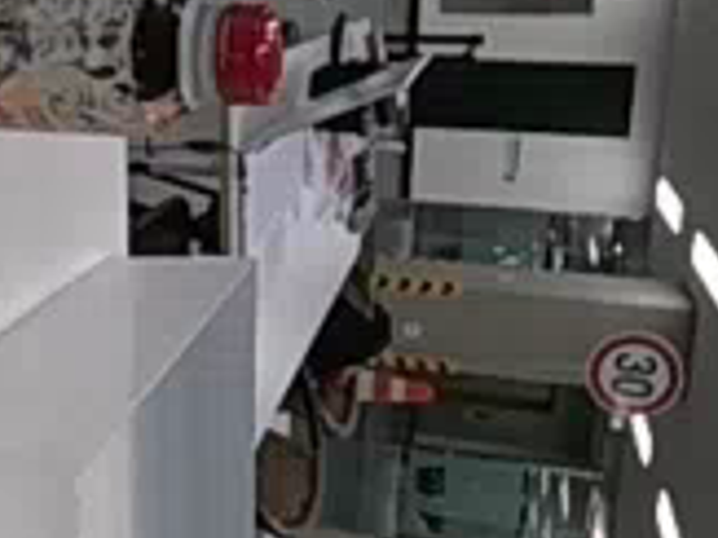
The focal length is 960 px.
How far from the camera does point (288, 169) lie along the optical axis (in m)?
1.549

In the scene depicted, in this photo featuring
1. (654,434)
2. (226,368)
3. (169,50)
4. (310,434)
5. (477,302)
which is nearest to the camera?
(169,50)

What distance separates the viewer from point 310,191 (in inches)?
69.55

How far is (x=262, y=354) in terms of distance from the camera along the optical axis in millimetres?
1509

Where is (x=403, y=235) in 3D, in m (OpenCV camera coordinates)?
(0.484, -0.419, 11.943)

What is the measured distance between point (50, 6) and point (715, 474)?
7942 millimetres

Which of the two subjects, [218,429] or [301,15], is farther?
[301,15]

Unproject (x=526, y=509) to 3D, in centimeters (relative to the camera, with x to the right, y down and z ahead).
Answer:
(205.9, 306.1, 1295.1)

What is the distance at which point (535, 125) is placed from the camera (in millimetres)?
11334

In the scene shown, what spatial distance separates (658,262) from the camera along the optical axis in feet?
35.264

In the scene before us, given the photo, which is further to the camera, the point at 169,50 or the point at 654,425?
the point at 654,425

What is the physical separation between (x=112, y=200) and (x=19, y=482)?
10.94 inches

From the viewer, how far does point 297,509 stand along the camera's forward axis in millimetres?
1789

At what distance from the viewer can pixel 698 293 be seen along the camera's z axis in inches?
339.05

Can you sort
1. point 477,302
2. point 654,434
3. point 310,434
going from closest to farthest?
point 310,434, point 477,302, point 654,434

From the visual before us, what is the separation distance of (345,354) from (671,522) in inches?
292.84

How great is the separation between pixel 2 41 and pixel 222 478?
0.340m

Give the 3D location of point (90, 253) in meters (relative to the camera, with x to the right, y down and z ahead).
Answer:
(-0.155, -0.009, 0.534)

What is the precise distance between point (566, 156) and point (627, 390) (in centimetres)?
649.5

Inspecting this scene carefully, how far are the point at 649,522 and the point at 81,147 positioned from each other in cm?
1033.8

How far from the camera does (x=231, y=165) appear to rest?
4.053 feet

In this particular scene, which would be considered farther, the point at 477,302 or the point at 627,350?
the point at 477,302

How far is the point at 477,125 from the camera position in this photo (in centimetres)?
1146.0
